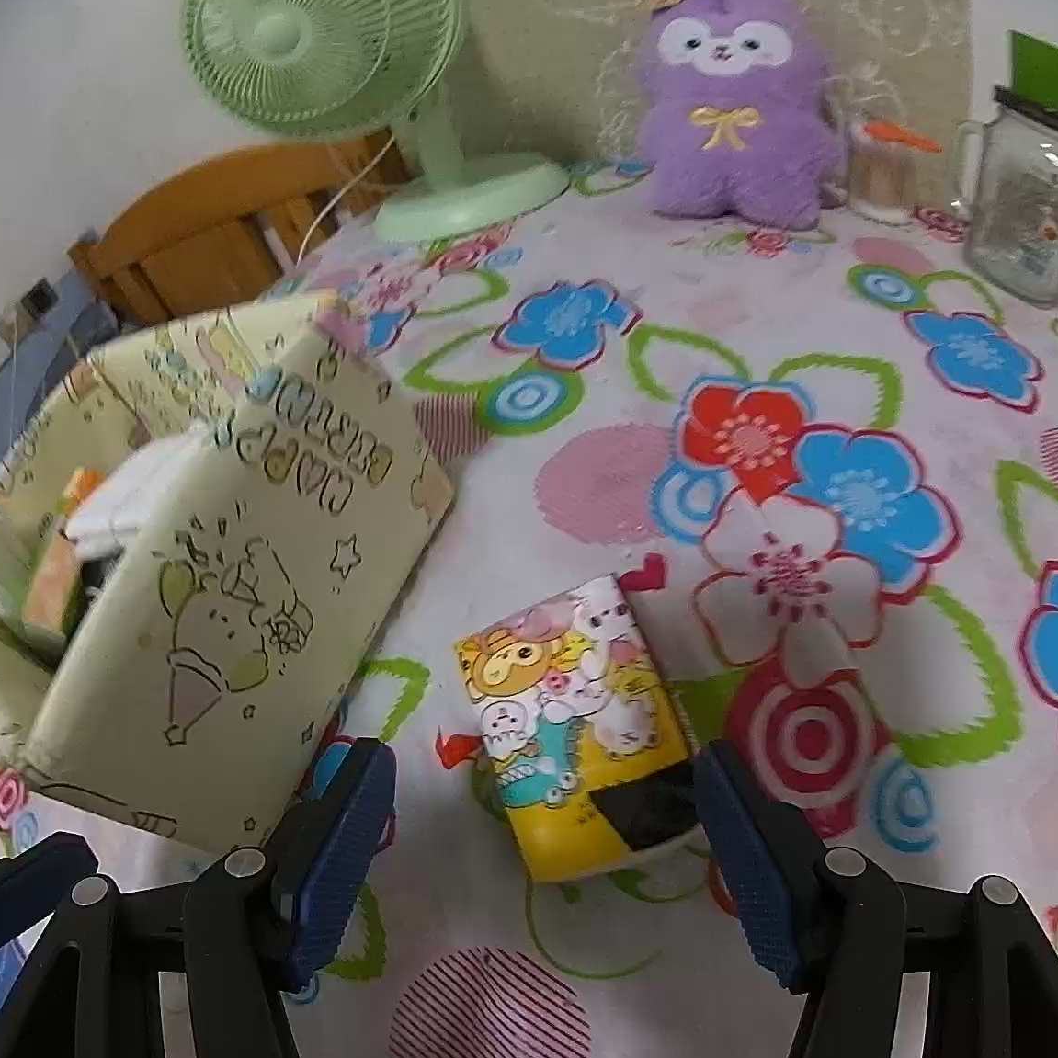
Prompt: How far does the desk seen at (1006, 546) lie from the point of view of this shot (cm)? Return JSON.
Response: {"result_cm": 15.6}

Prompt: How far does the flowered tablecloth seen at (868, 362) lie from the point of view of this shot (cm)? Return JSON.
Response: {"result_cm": 21.3}

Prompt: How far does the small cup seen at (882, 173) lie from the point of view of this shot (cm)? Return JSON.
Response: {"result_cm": 25.1}

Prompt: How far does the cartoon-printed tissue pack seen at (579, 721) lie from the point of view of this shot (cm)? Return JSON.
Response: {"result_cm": 14.0}

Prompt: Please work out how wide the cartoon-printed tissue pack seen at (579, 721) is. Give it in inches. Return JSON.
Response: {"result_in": 1.9}

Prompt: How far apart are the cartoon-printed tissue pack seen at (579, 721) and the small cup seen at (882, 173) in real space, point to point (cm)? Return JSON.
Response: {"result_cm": 41.3}

